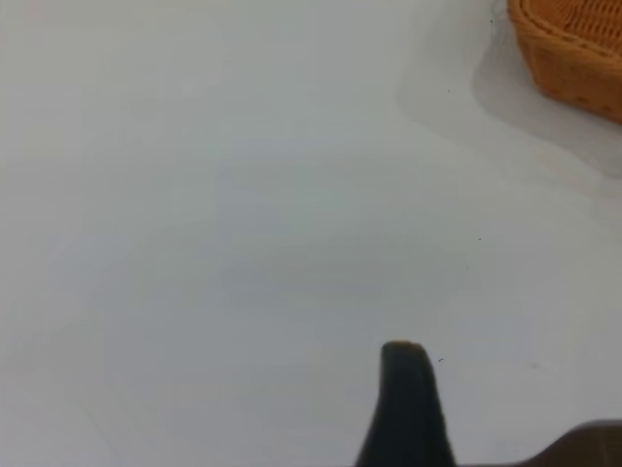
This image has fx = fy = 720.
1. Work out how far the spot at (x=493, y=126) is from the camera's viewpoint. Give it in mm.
Close to 565 millimeters.
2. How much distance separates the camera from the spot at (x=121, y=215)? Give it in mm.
548 millimeters, roughly.
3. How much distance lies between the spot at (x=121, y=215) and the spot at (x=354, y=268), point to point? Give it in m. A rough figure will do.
About 0.18 meters apart.
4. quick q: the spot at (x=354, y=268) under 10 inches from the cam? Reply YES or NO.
NO
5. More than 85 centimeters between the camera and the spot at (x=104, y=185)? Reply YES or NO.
NO
